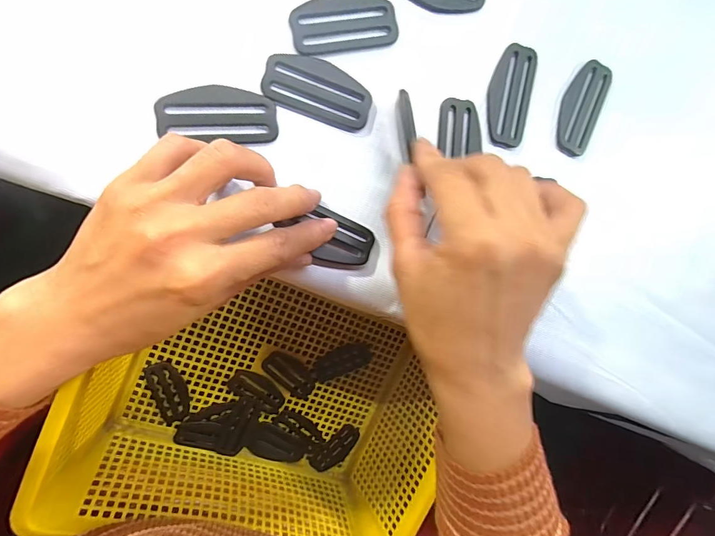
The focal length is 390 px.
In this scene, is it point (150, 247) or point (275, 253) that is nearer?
point (150, 247)

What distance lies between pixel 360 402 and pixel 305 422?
61 millimetres

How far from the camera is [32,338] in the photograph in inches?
6.57

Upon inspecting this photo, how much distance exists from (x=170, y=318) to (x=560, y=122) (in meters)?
0.26

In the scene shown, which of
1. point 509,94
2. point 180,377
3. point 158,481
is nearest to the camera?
point 509,94

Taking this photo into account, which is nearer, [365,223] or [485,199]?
[485,199]

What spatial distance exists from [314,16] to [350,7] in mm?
21

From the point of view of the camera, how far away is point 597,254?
44.7cm

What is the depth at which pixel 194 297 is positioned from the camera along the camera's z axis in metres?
0.16

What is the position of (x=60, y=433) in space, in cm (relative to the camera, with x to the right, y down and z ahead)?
(-18.8, 10.5, 24.4)

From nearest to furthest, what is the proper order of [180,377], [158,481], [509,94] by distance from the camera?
[509,94], [158,481], [180,377]

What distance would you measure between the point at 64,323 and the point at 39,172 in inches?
3.16

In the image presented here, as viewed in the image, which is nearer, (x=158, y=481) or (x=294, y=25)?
(x=294, y=25)

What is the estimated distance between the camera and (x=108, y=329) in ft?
0.55

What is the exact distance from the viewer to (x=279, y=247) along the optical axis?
0.18 metres

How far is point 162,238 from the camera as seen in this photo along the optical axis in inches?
5.92

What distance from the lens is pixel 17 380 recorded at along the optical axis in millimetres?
166

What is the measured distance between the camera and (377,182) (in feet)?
0.76

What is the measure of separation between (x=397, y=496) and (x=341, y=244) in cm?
27.8

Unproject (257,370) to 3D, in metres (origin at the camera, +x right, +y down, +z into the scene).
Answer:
(-0.097, 0.100, 0.380)

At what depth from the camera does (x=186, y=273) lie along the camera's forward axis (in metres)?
0.15

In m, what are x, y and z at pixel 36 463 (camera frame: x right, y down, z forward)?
(-0.203, 0.123, 0.242)

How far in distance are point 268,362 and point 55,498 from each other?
0.599 feet
